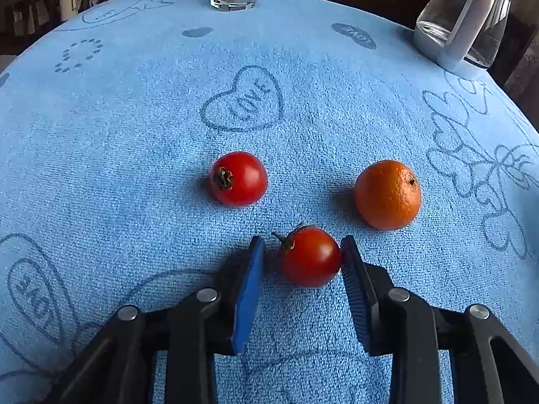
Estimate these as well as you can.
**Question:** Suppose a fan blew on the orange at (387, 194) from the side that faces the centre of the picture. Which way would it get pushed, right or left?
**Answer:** right

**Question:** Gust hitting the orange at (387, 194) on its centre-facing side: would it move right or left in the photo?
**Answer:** right

